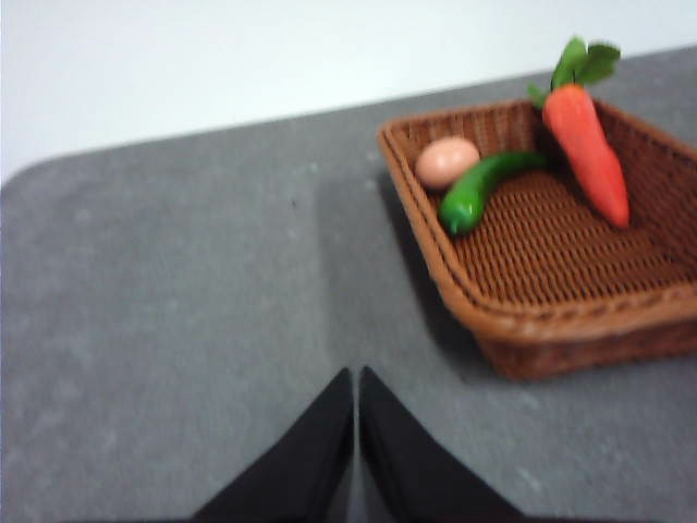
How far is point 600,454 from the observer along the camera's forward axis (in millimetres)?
227

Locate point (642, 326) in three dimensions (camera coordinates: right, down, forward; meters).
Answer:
(0.119, 0.027, 0.207)

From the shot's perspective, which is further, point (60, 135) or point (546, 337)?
point (60, 135)

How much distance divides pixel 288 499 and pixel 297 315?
0.265 m

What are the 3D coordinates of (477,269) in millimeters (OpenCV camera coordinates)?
(82, 5, 338)

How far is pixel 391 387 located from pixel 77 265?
0.989 ft

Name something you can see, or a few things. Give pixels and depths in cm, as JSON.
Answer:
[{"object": "green pepper", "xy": [479, 186], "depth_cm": 37.7}, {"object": "basket", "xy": [565, 317], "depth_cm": 20.6}, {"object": "red-orange carrot", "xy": [586, 133], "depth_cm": 38.7}]

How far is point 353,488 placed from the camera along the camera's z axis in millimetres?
229

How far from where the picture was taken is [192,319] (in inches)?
13.47

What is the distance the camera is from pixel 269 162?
0.563 meters

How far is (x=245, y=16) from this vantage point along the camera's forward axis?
602 mm

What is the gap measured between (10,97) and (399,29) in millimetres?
491

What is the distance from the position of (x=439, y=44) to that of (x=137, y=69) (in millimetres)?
385

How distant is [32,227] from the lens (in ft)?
1.620

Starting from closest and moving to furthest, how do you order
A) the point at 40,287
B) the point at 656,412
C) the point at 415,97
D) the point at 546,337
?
1. the point at 546,337
2. the point at 656,412
3. the point at 40,287
4. the point at 415,97

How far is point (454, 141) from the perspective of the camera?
0.428 metres

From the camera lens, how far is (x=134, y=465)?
0.826ft

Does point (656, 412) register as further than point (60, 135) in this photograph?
No
